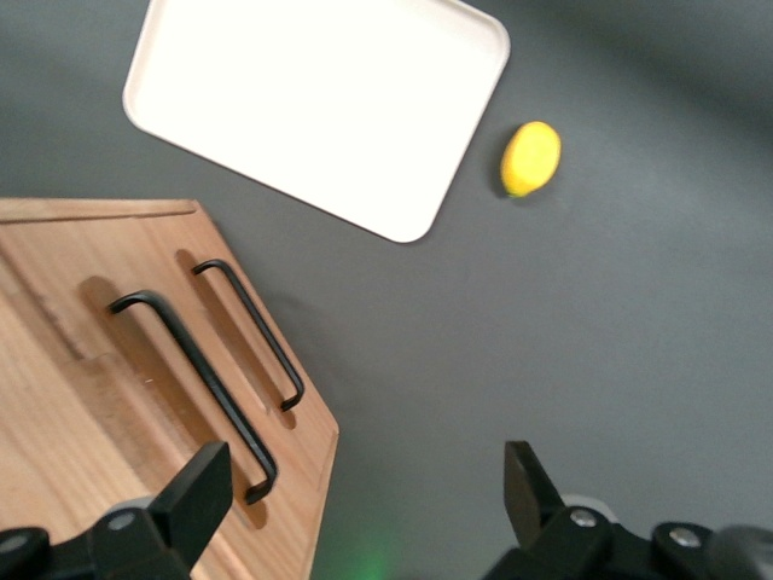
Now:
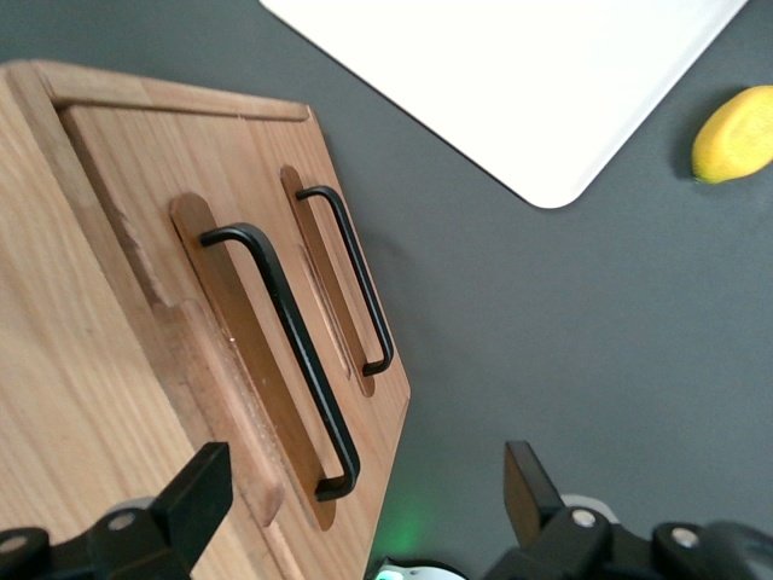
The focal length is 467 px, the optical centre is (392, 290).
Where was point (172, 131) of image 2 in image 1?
[75, 233]
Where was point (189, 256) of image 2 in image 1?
[103, 322]
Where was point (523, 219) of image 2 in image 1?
[392, 255]
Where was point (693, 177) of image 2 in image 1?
[508, 194]
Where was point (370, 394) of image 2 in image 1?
[292, 427]
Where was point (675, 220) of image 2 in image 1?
[508, 230]
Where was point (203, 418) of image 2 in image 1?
[133, 442]
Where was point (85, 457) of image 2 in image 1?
[34, 502]
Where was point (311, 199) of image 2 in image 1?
[206, 272]
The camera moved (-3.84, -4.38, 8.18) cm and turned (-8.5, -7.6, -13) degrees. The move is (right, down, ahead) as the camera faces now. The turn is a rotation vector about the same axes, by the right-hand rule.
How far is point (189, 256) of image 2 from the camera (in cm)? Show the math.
In image 1: (103, 322)
Lens distortion: small
Corrected for the turn = (103, 322) rotated by (8.5, 7.6, 13) degrees = (188, 198)
Disparity in y = 198 − 256 = -58 px
Pixels from centre = 198 − 290 = -92 px
Depth = (focal length × move down − pixels from centre × move ahead) ÷ disparity = (467 × (-4.38) − (-92) × 8.18) ÷ (-58) = (-2045.46 − (-752.56)) ÷ (-58) = -1292.9 ÷ (-58) = 22.3 cm
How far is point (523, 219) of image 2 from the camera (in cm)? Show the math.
In image 1: (392, 255)
Lens distortion: small
Corrected for the turn = (392, 255) rotated by (8.5, 7.6, 13) degrees = (471, 192)
Disparity in x = 471 − 523 = -52 px
Pixels from centre = 471 − 392 = 79 px
Depth = (focal length × move right − pixels from centre × move ahead) ÷ disparity = (467 × (-3.84) − 79 × 8.18) ÷ (-52) = (-1793.28 − 646.22) ÷ (-52) = -2439.5 ÷ (-52) = 46.9 cm
